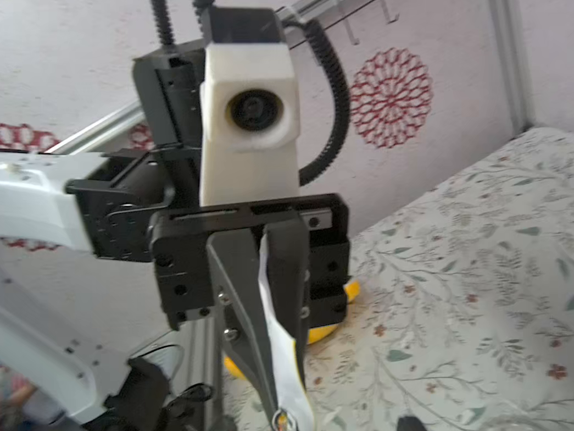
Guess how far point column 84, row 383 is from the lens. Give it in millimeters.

About 394mm

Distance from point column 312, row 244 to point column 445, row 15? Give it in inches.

About 25.8in

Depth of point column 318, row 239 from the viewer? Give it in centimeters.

About 19.3cm

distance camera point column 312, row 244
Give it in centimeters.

About 19.0cm

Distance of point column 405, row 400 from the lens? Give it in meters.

About 0.400m

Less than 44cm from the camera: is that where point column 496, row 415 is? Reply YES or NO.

YES

